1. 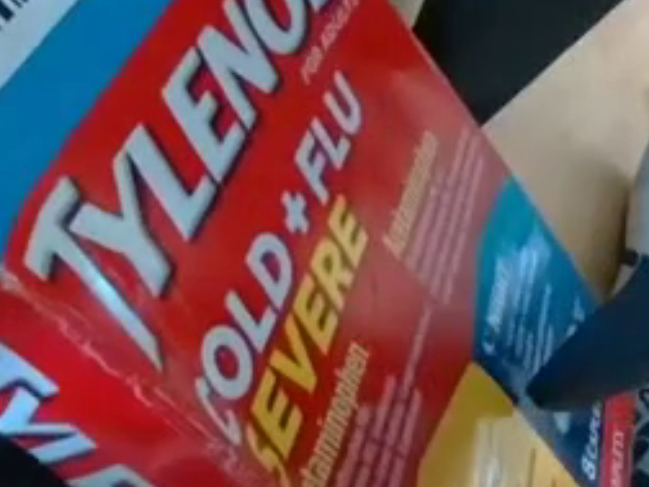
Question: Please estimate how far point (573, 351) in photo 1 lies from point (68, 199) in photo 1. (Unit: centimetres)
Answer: 7.9 cm

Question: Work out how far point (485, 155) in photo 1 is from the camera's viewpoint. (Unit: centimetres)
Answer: 12.3 cm

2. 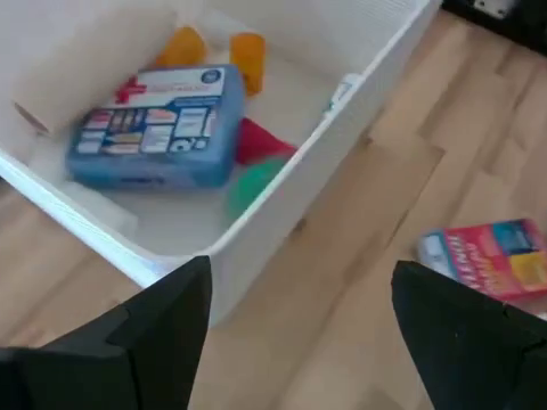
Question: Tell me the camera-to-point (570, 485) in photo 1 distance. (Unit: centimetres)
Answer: 12.5 cm

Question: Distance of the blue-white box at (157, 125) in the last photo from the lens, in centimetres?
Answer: 34.8 cm

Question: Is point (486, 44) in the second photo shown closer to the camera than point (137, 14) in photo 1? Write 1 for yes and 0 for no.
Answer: 0

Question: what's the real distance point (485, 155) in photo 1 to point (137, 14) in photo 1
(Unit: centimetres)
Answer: 6.3 cm

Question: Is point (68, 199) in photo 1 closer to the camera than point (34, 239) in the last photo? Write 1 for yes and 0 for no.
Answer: 1

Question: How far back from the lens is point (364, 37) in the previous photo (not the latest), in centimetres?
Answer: 10.5 cm

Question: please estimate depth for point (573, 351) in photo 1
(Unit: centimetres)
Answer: 12.0 cm

